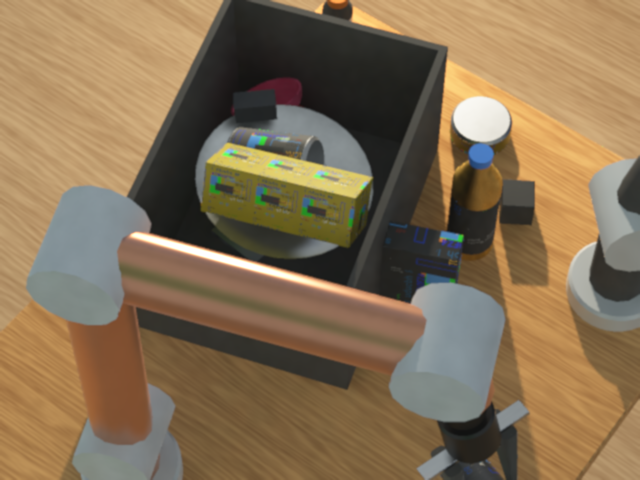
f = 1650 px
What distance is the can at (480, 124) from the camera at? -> about 228cm
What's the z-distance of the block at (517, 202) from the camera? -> about 219cm
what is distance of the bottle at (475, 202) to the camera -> about 208cm
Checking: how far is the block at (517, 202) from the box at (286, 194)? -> about 38cm
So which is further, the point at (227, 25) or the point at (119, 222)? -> the point at (227, 25)
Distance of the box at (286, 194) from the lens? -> about 197cm
